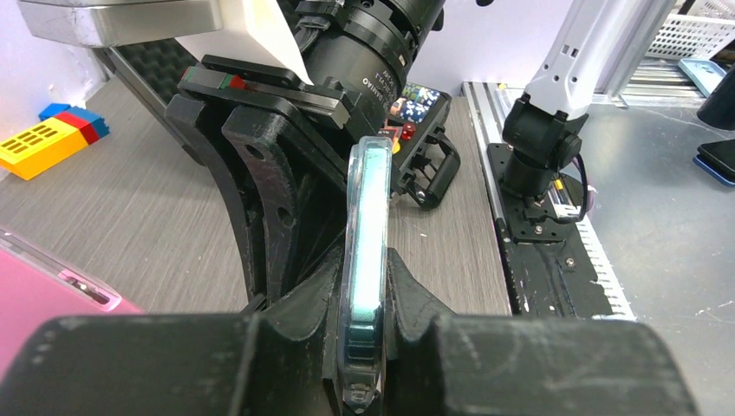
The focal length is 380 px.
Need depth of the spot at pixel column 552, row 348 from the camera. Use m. 0.032
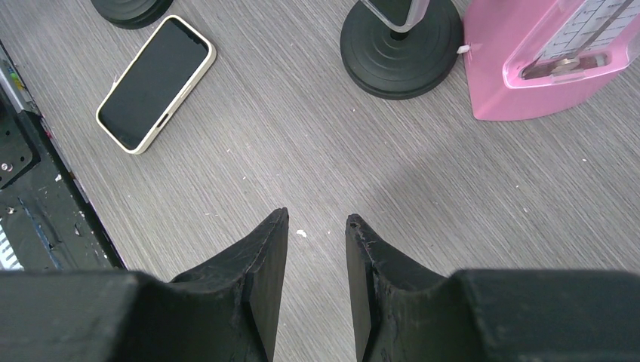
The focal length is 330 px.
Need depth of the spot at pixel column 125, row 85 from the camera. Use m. 0.362
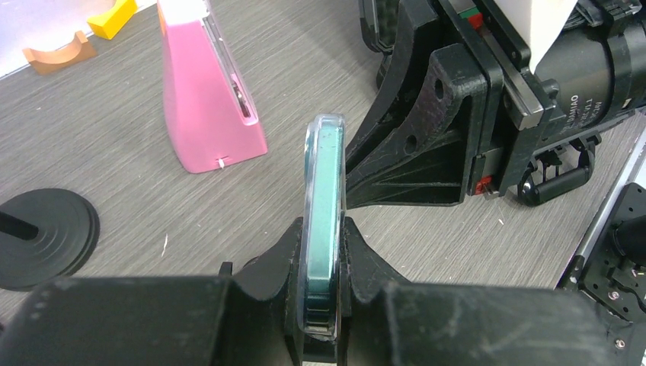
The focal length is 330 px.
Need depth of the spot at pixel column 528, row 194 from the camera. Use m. 0.435
